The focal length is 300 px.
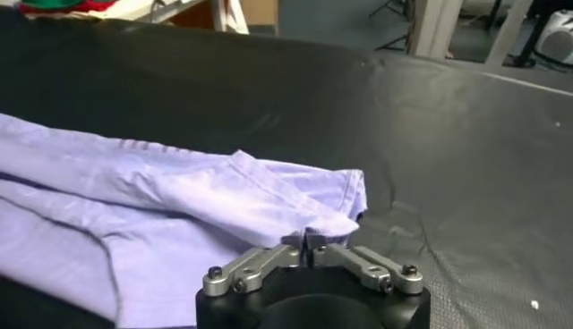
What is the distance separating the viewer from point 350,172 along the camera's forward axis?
0.995 ft

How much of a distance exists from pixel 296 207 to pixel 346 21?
3108mm

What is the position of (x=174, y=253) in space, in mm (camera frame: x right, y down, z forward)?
(-102, 76, 264)

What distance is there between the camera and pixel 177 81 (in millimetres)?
500

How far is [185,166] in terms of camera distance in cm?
32.3

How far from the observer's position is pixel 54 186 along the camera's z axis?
0.31 meters

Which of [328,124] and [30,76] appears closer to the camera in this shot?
[328,124]

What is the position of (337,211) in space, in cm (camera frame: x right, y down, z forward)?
(4.7, 4.1, 28.4)

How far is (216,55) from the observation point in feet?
1.85

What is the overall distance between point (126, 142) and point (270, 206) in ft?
0.69

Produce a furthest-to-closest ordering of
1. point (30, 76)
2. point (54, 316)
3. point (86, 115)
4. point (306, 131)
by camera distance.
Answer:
point (30, 76) → point (86, 115) → point (306, 131) → point (54, 316)

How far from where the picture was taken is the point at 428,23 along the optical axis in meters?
1.09

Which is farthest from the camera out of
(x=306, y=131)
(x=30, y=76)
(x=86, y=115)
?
(x=30, y=76)

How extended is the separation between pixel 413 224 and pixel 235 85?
1.132 feet

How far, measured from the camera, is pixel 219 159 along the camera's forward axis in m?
0.33

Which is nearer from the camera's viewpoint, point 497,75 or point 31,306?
point 31,306

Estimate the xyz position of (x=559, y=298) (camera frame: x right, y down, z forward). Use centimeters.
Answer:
(21.6, 10.3, 23.3)

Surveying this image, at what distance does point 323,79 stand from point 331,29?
2.58m

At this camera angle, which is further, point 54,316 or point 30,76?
point 30,76

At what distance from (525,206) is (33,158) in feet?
1.75

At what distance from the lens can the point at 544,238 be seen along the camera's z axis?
27.0 cm

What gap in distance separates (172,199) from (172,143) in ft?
0.42

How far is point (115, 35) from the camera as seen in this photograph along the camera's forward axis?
0.66 metres
